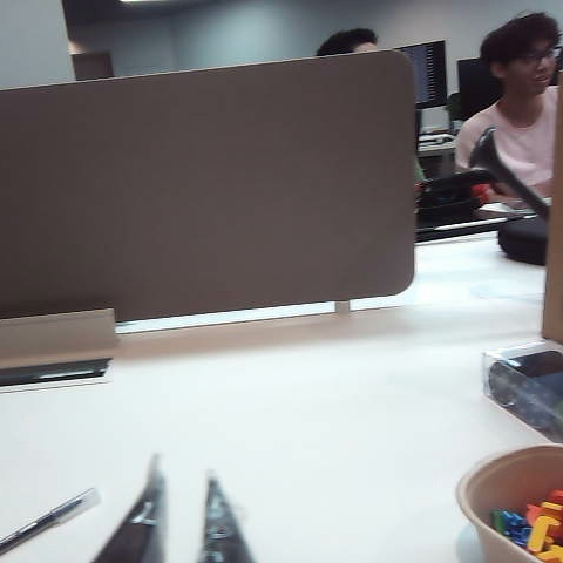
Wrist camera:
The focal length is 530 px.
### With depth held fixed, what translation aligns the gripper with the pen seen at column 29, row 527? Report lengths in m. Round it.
Correction is 0.14 meters to the left and 0.28 meters down.

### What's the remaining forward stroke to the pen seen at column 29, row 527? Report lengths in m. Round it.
0.17 meters.

